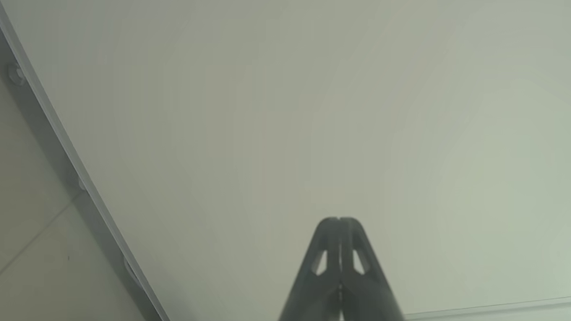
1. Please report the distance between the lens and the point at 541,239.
27.9 in
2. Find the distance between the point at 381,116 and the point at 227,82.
10.6 in
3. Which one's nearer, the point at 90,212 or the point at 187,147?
the point at 187,147
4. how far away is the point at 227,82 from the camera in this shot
24.3 in
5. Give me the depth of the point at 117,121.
26.6 in
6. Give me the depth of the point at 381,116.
24.3 in
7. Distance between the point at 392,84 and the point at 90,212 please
27.1 in
